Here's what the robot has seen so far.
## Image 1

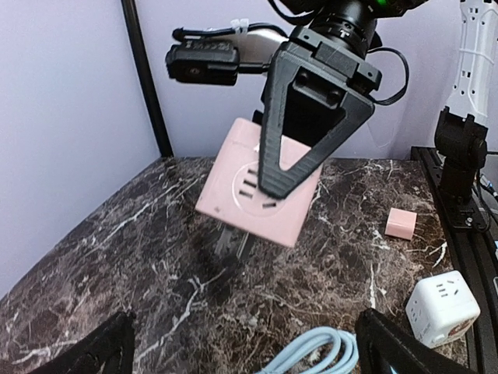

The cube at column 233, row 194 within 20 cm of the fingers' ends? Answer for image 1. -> Yes.
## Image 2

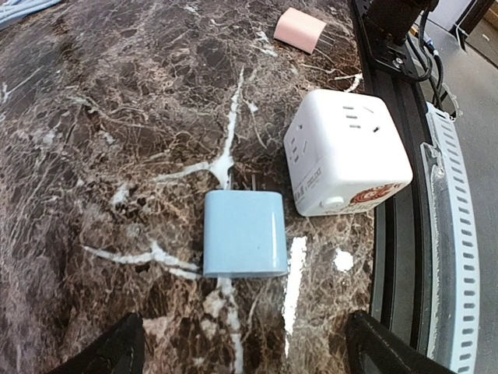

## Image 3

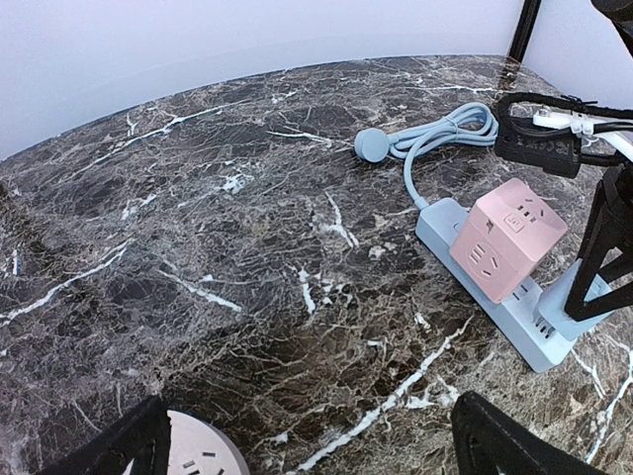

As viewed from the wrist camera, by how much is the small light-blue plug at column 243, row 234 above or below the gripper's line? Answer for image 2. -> Up: 1.5 cm.
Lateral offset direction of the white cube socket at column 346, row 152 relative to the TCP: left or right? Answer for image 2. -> Right.
